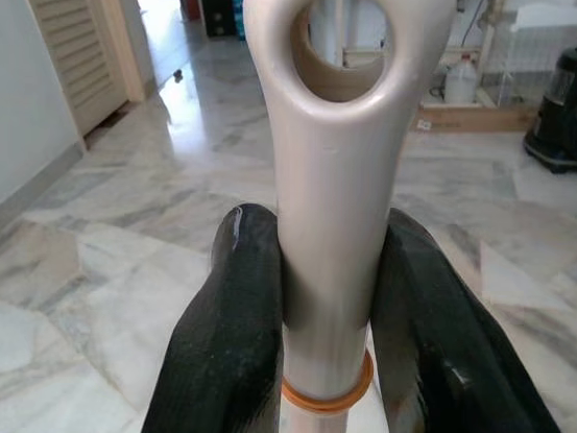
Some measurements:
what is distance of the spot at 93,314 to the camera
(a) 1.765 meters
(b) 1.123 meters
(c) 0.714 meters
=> (b) 1.123 meters
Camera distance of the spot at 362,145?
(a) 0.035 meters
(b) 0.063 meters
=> (b) 0.063 meters
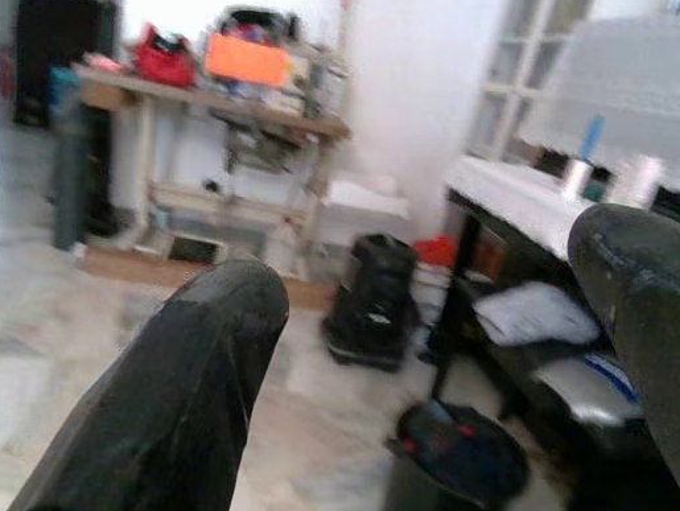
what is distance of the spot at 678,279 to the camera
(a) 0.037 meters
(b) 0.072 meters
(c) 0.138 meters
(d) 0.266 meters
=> (b) 0.072 meters
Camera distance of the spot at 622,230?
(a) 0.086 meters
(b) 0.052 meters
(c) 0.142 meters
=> (a) 0.086 meters
